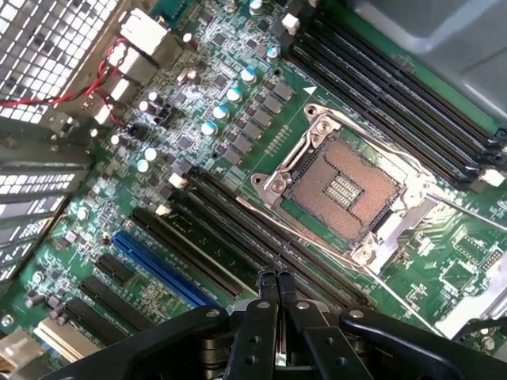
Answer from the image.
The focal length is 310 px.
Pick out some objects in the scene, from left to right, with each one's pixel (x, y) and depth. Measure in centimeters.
- silver cylindrical capacitor: [38, 299]; 21.7 cm
- perforated metal panel: [43, 43]; 14.4 cm
- black memory slot: [79, 312]; 21.1 cm
- black memory slot: [91, 286]; 20.9 cm
- black expansion slot: [107, 264]; 20.7 cm
- blue expansion slot: [141, 255]; 20.4 cm
- silver cylindrical capacitor: [144, 106]; 19.5 cm
- black memory slot: [146, 220]; 20.3 cm
- silver cylindrical capacitor: [154, 97]; 19.4 cm
- silver cylindrical capacitor: [188, 39]; 19.0 cm
- silver cylindrical capacitor: [193, 76]; 19.1 cm
- black memory slot: [261, 239]; 20.2 cm
- black memory slot: [288, 241]; 20.1 cm
- black memory slot: [370, 64]; 19.1 cm
- black memory slot: [378, 118]; 19.1 cm
- black memory slot: [380, 96]; 18.9 cm
- black expansion slot: [394, 101]; 19.4 cm
- black memory slot: [431, 97]; 18.7 cm
- green computer motherboard: [447, 258]; 19.7 cm

